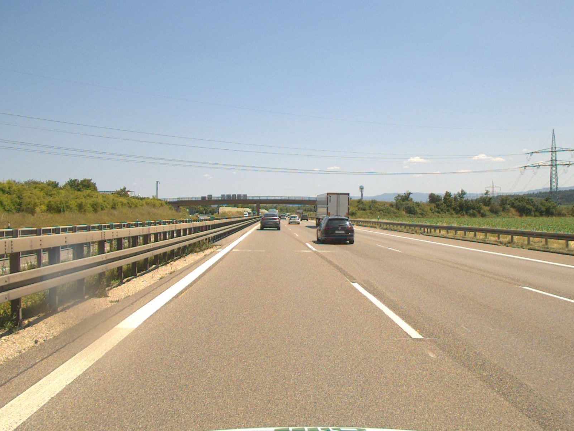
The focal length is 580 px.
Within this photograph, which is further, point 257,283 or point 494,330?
point 257,283

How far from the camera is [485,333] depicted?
25.0ft

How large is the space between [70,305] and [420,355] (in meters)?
6.25

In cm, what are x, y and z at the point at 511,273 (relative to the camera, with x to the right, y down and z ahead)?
(588, 146, 1516)

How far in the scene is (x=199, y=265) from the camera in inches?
657

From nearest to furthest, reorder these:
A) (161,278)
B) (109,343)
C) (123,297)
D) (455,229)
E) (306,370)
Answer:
(306,370) → (109,343) → (123,297) → (161,278) → (455,229)

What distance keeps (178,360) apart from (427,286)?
7.70m

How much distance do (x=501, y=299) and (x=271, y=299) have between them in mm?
4223

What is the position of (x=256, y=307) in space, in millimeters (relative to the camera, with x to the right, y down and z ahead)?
(-494, 1435, 9489)

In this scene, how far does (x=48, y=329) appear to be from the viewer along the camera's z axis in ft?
25.7

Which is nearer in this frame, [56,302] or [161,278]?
[56,302]

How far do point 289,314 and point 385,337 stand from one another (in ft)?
6.28

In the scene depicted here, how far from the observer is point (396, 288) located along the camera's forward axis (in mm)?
12106

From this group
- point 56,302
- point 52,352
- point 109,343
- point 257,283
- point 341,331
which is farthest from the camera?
point 257,283

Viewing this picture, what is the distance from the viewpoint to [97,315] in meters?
8.63

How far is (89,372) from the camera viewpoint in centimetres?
554

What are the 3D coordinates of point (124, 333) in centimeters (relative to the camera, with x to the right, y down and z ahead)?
(-207, 144, 741)

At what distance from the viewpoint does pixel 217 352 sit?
635 cm

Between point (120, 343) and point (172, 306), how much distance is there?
267cm

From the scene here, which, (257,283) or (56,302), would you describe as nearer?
(56,302)

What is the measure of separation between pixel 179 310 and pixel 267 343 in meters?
2.74

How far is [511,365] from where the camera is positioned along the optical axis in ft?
19.4

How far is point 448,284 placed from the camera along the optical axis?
1274 cm
